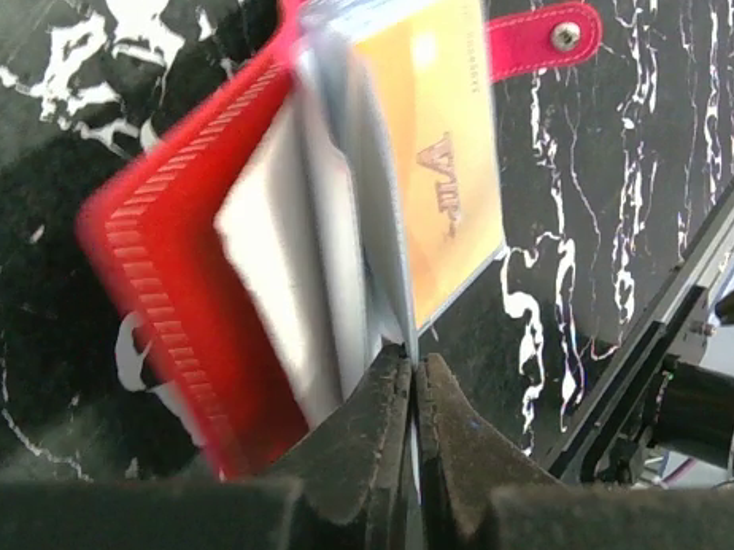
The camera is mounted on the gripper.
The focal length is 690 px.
<question>Is the hand placed to the left of the holder seen at (178, 294)? Yes or no?</question>
<answer>no</answer>
<question>Moving the orange-gold credit card seen at (448, 158) horizontally to reach the holder seen at (178, 294): right or left?</question>
<answer>left</answer>
<question>The holder seen at (178, 294) is the goal; which way does the orange-gold credit card seen at (448, 158) move relative to the camera: farther or closer?</question>
<answer>closer</answer>
<question>Which way, up or down in the image, would the orange-gold credit card seen at (448, 158) have to slide to end up at the holder seen at (178, 294)?</question>
<answer>down</answer>
